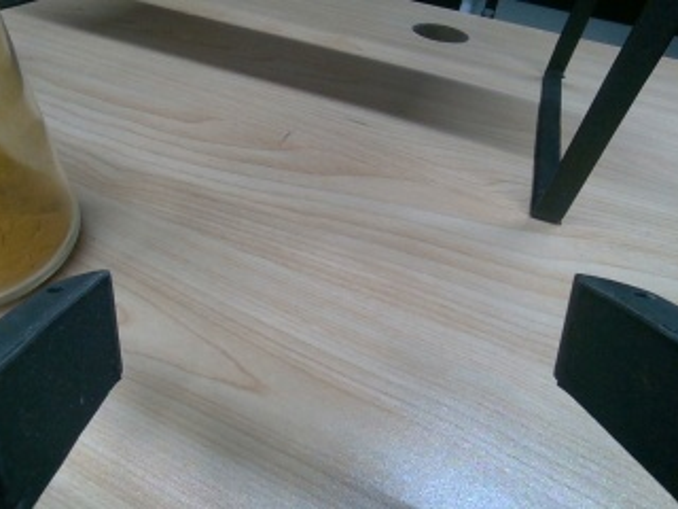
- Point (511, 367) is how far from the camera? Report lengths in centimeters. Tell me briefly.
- Point (511, 367) is at a depth of 9.9 cm.
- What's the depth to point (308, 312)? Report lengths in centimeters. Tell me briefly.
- Point (308, 312) has a depth from the camera of 10.1 cm.
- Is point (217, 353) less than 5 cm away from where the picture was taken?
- No
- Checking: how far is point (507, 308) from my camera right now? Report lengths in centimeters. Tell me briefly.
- Point (507, 308) appears at a camera distance of 11.2 cm.
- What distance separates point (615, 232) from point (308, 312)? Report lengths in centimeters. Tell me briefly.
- Point (615, 232) and point (308, 312) sit about 9.9 cm from each other.
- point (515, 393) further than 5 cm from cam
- Yes
